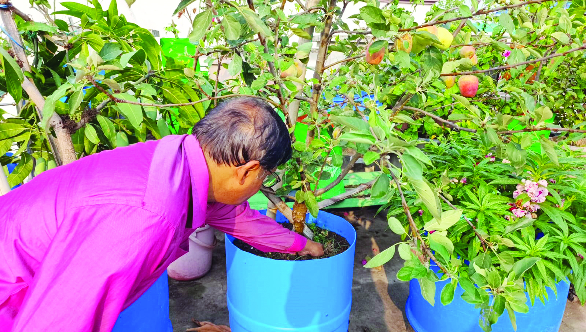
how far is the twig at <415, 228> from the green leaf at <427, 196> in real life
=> About 22.7 cm.
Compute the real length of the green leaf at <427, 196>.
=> My estimate is 10.0 cm.
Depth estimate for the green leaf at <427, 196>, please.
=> About 91.4 cm.
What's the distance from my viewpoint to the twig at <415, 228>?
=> Estimated at 111.6 cm.
